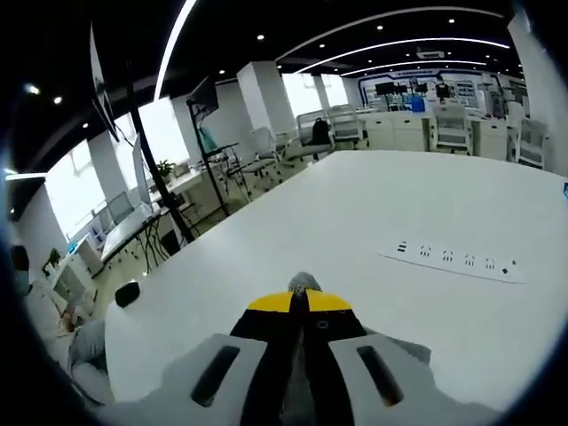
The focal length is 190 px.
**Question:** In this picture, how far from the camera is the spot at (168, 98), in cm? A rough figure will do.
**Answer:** 327 cm.

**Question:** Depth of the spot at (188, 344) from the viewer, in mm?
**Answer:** 197 mm.

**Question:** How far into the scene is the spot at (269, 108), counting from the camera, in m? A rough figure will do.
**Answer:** 3.79 m.

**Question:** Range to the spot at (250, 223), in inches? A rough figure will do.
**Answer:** 20 in.

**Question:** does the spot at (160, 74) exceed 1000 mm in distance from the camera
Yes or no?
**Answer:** Yes.

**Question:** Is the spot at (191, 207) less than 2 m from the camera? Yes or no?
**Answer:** No.

